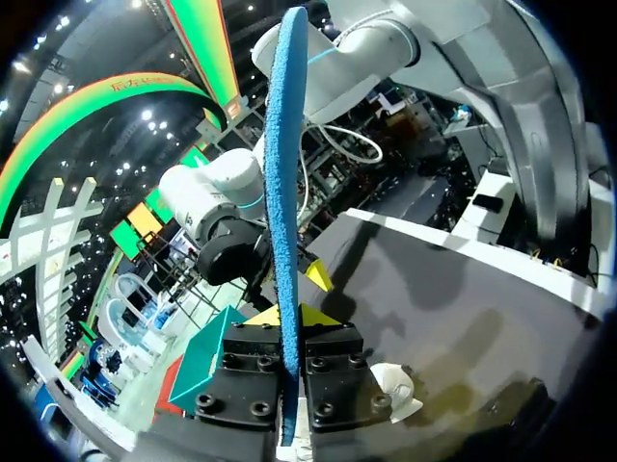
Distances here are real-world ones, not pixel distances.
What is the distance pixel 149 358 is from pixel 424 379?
623.7cm

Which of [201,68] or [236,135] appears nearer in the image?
[236,135]

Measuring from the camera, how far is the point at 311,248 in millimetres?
956

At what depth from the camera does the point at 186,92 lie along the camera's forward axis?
3749 mm

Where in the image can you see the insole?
(285,182)

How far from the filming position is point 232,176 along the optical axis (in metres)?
0.35

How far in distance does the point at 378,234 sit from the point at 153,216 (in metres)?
7.10

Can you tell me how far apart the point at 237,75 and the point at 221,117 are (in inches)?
59.63

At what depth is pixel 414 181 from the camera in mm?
2174

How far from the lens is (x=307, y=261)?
248mm

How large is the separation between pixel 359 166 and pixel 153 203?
645.1cm

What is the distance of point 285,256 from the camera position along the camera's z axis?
0.229 feet

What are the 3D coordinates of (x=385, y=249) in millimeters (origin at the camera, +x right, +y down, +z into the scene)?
(244, 57, 561)

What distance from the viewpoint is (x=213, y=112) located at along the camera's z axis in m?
5.17

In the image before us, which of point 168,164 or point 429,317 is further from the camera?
point 168,164

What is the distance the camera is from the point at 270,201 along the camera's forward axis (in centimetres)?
6.6

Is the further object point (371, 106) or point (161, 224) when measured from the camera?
point (161, 224)

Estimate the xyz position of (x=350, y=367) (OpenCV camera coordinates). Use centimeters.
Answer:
(1.9, 5.3, 6.4)
